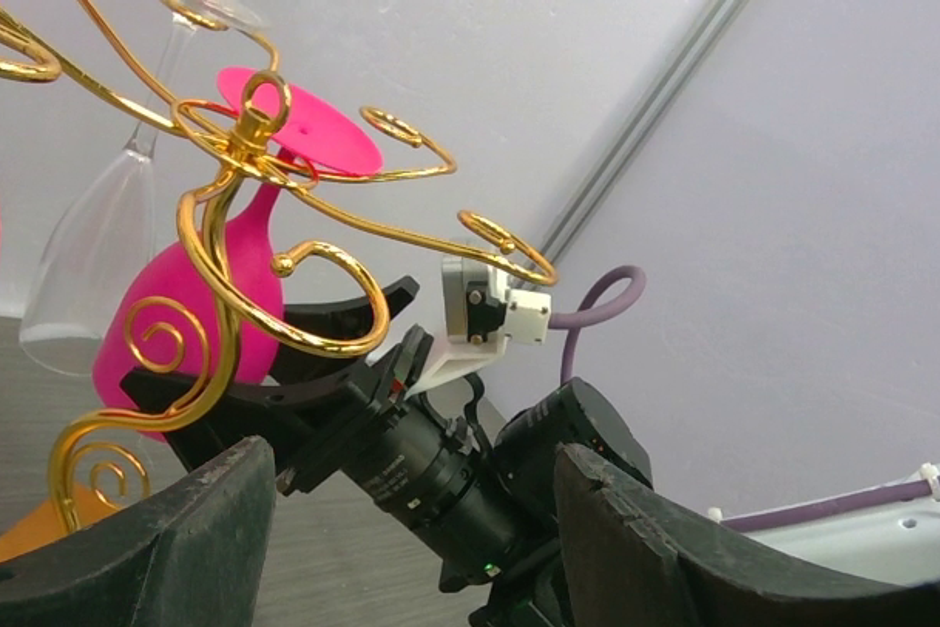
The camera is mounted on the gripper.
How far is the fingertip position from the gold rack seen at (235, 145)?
14.7 cm.
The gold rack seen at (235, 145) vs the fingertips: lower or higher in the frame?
Higher.
